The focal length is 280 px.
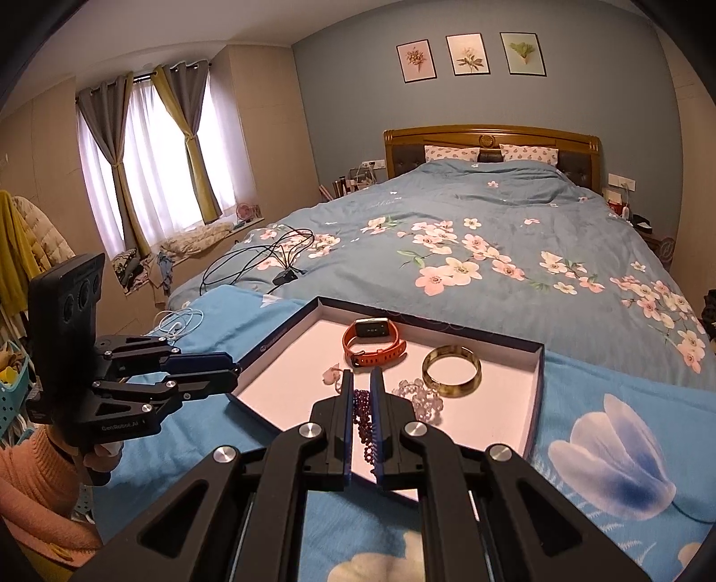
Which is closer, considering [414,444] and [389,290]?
[414,444]

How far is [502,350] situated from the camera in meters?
0.260

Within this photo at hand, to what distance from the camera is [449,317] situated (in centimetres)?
46.1

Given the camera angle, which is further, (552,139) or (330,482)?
(552,139)

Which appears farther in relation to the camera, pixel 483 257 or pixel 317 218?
pixel 317 218

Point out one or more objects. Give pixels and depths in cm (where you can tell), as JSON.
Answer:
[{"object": "orange watch", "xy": [373, 340], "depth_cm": 33.2}, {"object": "clear bead bracelet", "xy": [418, 396]}, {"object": "purple beaded bracelet", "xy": [364, 425]}, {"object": "dark blue tray", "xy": [536, 394], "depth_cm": 19.9}, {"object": "gold-green bangle", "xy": [451, 365]}]

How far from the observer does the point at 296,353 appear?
1.110 ft

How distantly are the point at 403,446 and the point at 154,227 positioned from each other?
2652 mm

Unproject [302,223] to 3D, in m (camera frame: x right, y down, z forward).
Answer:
(-0.267, -0.406, 1.219)

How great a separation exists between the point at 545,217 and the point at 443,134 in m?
1.366

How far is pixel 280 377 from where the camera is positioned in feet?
1.002

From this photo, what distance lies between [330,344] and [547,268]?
0.616 meters

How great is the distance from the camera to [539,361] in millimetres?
233

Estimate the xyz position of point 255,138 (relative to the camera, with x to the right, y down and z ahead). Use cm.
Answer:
(-97.2, -161.2, 207.5)

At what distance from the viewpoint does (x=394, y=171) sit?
2.202m

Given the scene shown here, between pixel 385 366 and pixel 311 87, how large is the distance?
3.094 metres

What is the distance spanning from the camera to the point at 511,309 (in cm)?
43.3

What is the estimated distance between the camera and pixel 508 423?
20.4cm
